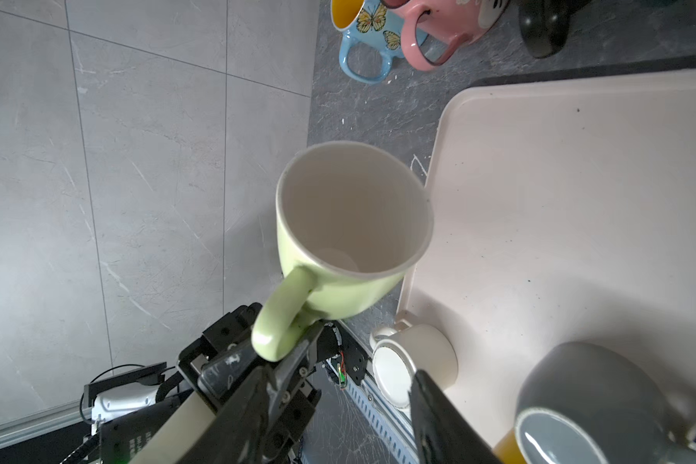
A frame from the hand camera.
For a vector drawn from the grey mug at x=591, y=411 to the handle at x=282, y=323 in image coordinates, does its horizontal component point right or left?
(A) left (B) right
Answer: A
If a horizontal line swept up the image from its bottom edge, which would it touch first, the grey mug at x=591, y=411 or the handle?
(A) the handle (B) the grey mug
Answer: B
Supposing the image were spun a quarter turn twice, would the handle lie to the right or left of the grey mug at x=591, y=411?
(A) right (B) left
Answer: A
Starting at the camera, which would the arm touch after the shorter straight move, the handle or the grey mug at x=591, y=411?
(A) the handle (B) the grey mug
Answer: A
